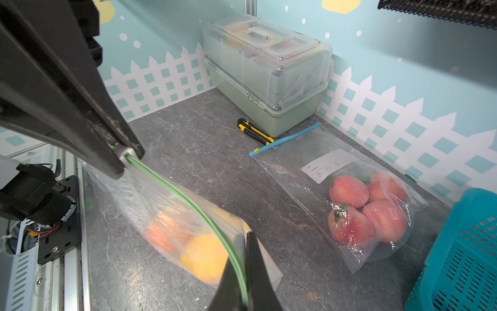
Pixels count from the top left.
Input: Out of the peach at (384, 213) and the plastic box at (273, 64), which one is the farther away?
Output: It's the plastic box.
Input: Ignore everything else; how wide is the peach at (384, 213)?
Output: 6.0 centimeters or so.
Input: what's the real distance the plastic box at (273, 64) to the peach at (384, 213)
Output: I'd say 36.7 centimeters.
